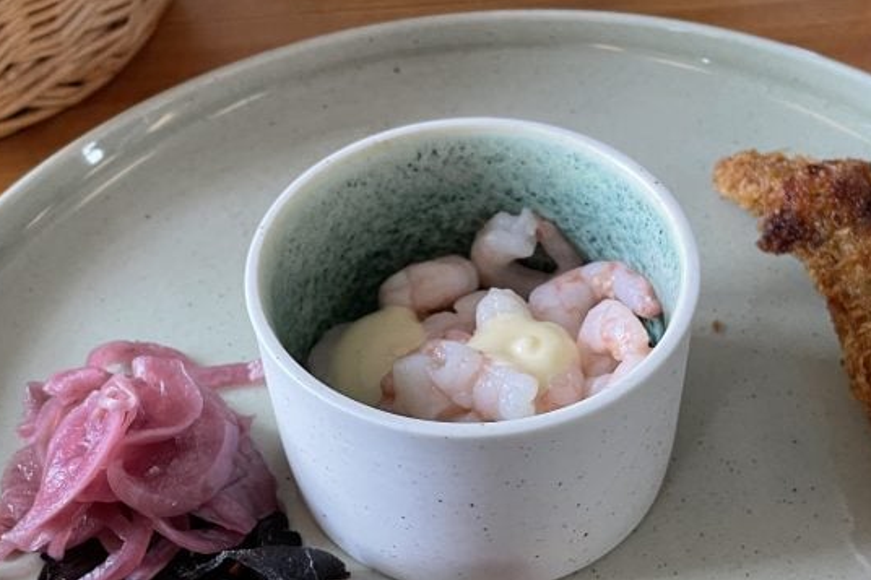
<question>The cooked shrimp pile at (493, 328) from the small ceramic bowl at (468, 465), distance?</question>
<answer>1.3 inches</answer>
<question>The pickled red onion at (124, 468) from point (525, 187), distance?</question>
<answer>3.7 inches</answer>
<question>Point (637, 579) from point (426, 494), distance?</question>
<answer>1.9 inches</answer>
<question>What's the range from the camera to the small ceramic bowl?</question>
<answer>12.1 inches</answer>
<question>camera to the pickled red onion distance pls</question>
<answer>13.0 inches</answer>
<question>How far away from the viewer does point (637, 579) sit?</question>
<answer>13.3 inches</answer>
